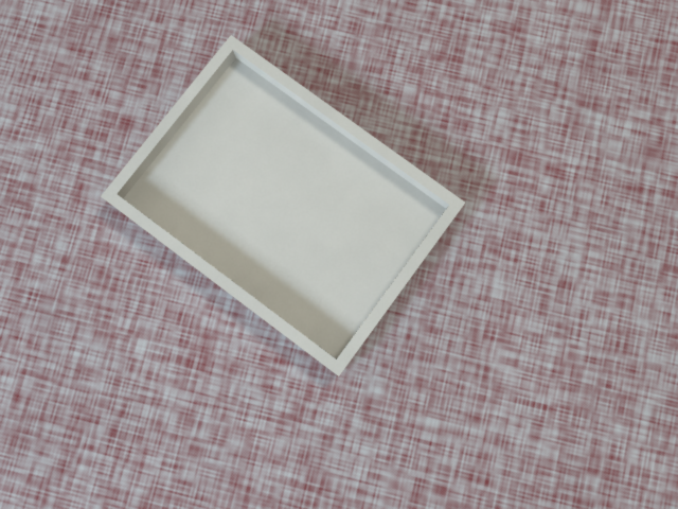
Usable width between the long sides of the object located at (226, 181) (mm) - 97 mm
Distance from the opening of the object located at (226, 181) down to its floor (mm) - 10 mm
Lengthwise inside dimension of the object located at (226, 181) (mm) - 141 mm
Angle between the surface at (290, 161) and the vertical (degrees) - 90°
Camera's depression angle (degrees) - 83°
